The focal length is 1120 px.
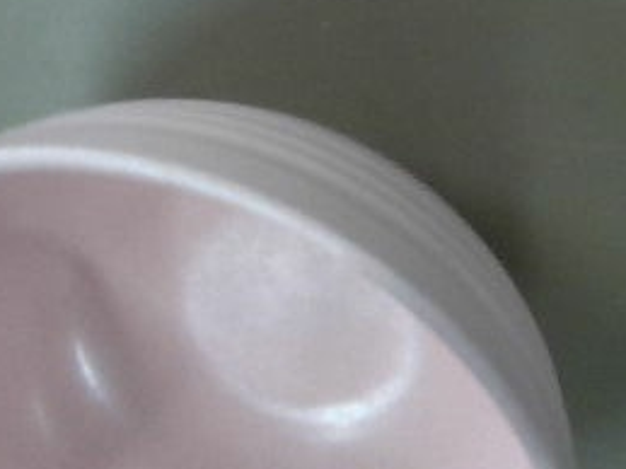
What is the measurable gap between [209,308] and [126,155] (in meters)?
0.074

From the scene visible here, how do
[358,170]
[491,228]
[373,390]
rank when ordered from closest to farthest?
1. [358,170]
2. [491,228]
3. [373,390]

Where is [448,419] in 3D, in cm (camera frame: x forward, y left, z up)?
(20.3, -2.4, -3.3)

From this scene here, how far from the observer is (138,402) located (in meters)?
0.221

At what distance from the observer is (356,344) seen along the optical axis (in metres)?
0.208

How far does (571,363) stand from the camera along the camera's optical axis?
0.196 metres

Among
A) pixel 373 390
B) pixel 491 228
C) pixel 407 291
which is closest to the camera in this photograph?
pixel 407 291

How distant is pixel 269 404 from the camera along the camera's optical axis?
220 millimetres

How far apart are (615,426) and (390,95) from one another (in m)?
0.073

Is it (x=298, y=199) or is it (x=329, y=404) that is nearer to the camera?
(x=298, y=199)

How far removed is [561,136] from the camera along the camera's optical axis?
0.570 ft

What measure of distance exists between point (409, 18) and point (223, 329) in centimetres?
7.4

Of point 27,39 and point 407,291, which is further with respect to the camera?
point 27,39

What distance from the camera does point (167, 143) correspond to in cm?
15.0

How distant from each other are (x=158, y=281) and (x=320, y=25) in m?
0.061

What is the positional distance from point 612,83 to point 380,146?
4.0cm

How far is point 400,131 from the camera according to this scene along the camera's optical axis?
7.21 inches

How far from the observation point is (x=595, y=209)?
17.8 centimetres

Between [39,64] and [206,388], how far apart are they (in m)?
0.067

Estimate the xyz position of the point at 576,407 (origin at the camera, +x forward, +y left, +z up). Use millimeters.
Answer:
(200, -47, -31)

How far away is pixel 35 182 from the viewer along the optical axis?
18.5cm

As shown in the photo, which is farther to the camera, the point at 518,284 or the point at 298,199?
the point at 518,284

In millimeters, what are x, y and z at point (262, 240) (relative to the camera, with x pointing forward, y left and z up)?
(203, 9, -1)
